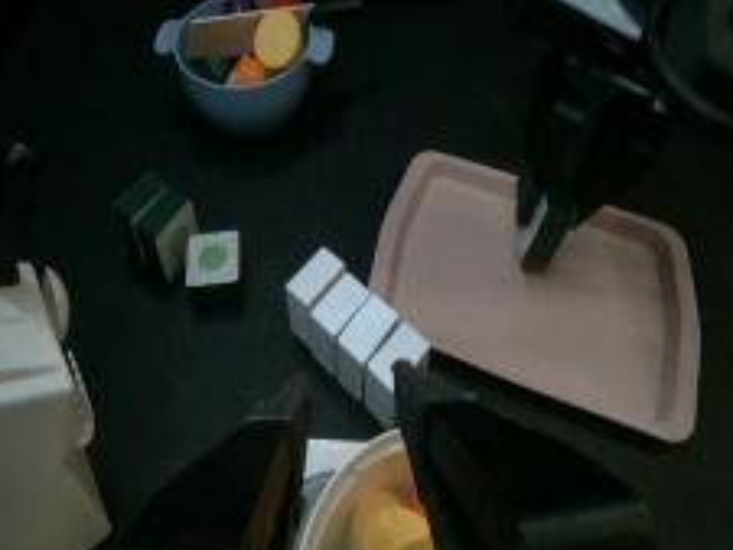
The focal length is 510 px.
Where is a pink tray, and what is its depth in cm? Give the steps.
Position in the image: (610, 330)
Endpoints: (381, 229), (699, 345)
Size in the image = √((699 - 381)² + (345 - 229)²) = 338 px
Physical size ≈ 24.3 cm
Depth = focal length × physical size / size in the image = 510 × 24.3 / 338 = 36.7 cm
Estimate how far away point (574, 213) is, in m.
0.346
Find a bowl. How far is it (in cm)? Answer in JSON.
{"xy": [255, 112], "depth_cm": 44.8}
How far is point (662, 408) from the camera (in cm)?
35.1
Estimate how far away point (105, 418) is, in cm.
35.4
